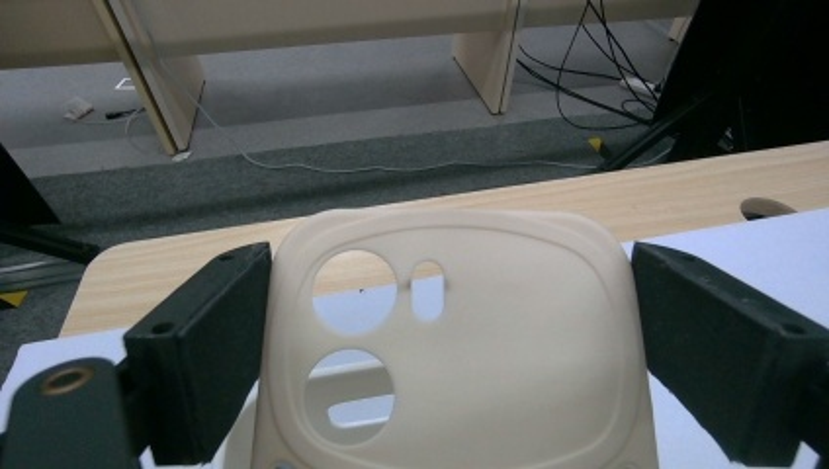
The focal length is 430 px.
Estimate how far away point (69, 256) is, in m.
1.11
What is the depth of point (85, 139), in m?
1.58
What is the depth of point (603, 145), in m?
1.54
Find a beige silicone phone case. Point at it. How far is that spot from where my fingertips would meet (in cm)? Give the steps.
Where the fingertips would meet: pixel (450, 262), depth: about 11.4 cm
Beige silicone phone case: pixel (513, 378), depth: about 8.7 cm
Forward = object depth - fingertip depth = 8.7 - 11.4 = -2.7 cm
Right of the fingertips: about 1.1 cm
Down from the fingertips: about 2.2 cm
Distance = sqrt(forward^2 + right^2 + down^2) = sqrt((-2.7)^2 + 1.1^2 + 2.2^2) = 3.7 cm
